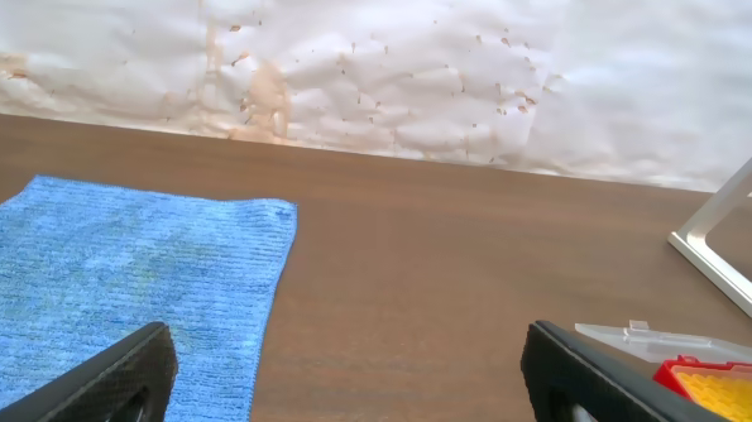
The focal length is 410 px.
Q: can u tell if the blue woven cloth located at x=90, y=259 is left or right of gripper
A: left
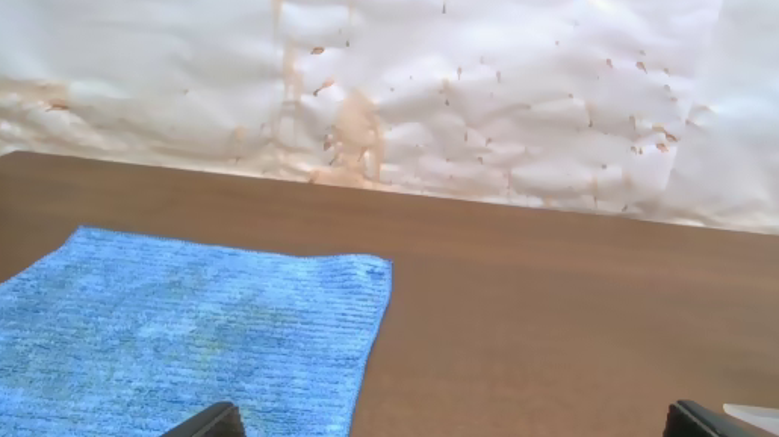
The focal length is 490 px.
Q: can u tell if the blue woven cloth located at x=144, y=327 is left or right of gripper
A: left
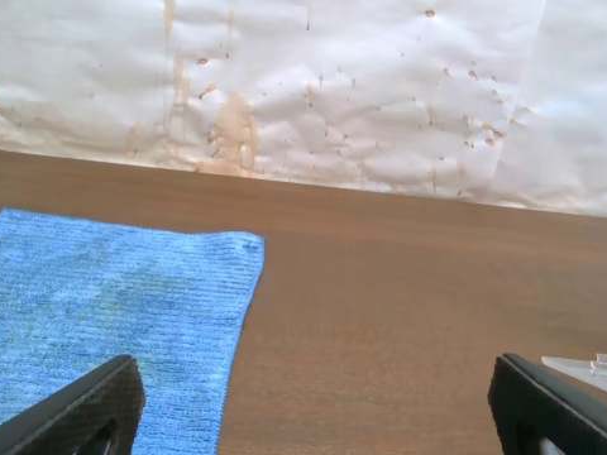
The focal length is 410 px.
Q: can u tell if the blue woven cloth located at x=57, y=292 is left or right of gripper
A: left
